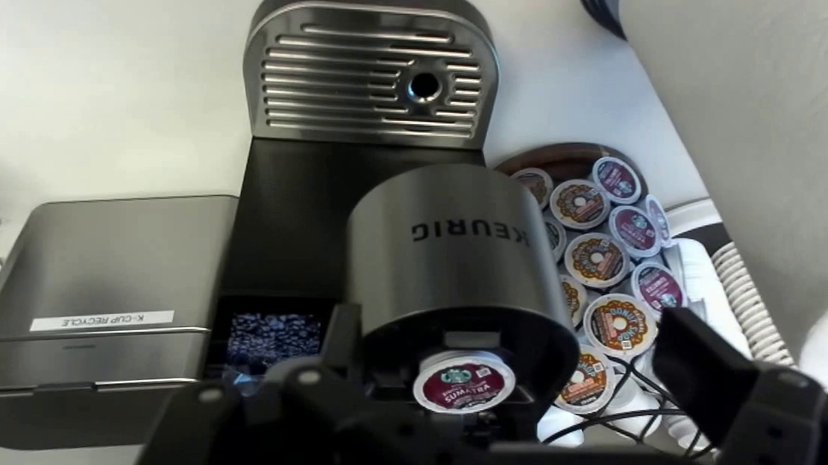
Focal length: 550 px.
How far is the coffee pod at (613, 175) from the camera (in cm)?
52.0
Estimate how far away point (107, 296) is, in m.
0.481
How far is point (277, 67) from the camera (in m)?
0.415
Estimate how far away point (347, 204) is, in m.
0.425
